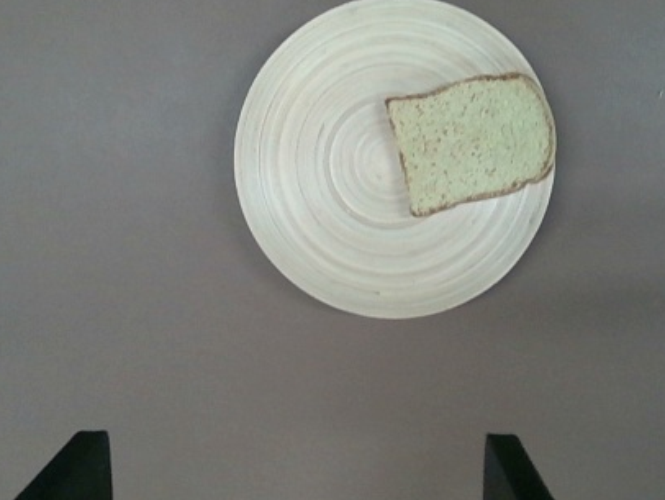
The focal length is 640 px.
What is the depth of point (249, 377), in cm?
67.7
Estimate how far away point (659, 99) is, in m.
0.614
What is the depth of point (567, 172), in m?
0.631
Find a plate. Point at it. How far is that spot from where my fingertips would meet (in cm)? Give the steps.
Where the fingertips would meet: pixel (297, 471), depth ≈ 16.4 cm
Plate: pixel (320, 179), depth ≈ 62.5 cm
Forward = object depth − fingertip depth = 62.5 − 16.4 = 46.1 cm
Right of the fingertips ≈ -0.7 cm
Down from the fingertips ≈ -11.3 cm
Total distance = √(forward² + right² + down²) = √(46.1² + (-0.7)² + (-11.3)²) = 47.5 cm
